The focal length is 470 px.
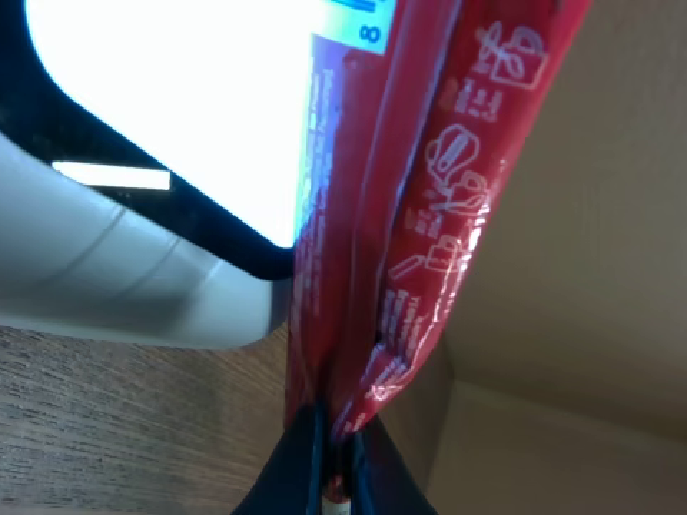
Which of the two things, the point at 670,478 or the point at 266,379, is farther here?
the point at 670,478

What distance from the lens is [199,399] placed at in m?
0.18

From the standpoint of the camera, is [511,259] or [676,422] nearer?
[511,259]

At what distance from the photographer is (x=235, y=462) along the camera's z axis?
0.683 ft

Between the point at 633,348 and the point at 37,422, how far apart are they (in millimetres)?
488

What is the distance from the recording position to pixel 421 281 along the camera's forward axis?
7.1cm

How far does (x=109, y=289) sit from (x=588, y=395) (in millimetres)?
678

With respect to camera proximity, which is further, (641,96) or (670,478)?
(670,478)

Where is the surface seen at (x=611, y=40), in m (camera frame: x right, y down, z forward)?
(0.116, -0.094, 0.200)

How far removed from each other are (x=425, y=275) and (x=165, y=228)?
38 millimetres

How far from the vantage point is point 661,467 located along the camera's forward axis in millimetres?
644

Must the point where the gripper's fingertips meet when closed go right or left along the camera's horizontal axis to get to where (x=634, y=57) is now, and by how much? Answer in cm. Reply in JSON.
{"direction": "right", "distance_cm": 13.0}

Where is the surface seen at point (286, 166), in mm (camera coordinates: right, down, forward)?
(-9, -14, 74)

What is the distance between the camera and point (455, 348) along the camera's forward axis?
63.6cm

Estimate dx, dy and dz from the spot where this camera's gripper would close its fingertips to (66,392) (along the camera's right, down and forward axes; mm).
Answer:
(-73, 2, 28)

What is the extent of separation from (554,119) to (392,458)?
233 millimetres

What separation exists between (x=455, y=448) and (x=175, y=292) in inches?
29.28

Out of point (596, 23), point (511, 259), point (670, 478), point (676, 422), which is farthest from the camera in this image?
point (670, 478)

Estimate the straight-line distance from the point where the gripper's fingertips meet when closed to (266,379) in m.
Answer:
0.13

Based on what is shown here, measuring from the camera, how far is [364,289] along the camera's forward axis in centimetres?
7.6

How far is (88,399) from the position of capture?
13.0 centimetres

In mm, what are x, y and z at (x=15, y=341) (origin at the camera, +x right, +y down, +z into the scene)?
(-78, 20, 108)

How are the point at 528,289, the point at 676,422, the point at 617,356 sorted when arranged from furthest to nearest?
1. the point at 676,422
2. the point at 617,356
3. the point at 528,289

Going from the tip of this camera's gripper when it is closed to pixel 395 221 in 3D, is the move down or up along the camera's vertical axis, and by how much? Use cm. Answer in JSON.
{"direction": "up", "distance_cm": 4.0}

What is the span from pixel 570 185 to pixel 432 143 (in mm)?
261

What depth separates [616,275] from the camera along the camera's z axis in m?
0.35

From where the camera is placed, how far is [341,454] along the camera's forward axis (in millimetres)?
80
